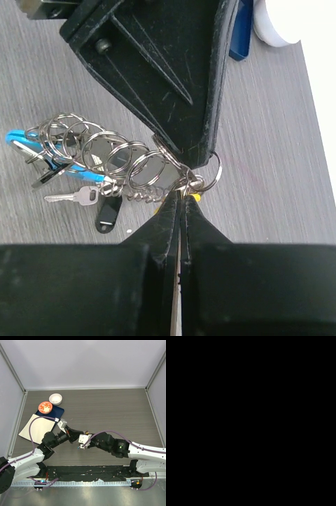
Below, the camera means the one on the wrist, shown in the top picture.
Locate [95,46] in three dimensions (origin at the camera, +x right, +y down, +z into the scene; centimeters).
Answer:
(-3.0, -5.1, 11.7)

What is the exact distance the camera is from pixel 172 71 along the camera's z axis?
0.118 meters

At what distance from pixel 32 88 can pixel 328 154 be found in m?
0.604

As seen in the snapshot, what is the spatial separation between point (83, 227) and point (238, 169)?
25.6 cm

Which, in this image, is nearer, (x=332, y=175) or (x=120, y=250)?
(x=120, y=250)

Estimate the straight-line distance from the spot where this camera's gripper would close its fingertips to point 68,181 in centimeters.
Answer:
18.4

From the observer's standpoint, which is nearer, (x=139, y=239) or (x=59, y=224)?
(x=139, y=239)

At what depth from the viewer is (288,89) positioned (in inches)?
21.58

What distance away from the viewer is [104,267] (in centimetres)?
3.3

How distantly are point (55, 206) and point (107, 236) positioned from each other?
0.065 m

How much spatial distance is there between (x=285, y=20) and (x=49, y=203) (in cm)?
51.3

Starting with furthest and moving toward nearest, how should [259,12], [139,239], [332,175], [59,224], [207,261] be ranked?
[332,175]
[259,12]
[59,224]
[139,239]
[207,261]

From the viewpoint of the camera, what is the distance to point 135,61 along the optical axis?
120mm

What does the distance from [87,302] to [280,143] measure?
533 mm

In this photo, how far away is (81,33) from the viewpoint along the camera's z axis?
0.356 ft

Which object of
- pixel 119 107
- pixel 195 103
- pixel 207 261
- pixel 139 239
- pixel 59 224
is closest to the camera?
pixel 207 261

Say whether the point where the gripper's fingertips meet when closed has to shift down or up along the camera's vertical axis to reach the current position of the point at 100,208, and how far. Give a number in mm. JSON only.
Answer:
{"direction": "down", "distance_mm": 27}

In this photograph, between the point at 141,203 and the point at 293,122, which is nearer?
the point at 141,203

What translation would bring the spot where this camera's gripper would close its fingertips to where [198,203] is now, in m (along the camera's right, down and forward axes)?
(0.036, 0.032, 0.235)

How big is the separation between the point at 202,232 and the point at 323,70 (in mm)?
667

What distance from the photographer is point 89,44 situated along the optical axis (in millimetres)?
114

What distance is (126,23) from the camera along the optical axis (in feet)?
0.356

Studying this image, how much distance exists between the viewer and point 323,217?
0.562 m

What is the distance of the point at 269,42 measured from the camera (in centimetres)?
49.2

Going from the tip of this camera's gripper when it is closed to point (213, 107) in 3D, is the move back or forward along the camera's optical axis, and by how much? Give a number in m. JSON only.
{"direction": "back", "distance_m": 0.026}

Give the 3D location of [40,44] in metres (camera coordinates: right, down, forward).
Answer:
(-0.135, -0.131, 0.297)

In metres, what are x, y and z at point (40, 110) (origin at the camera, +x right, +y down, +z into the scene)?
(-0.131, -0.060, 0.289)
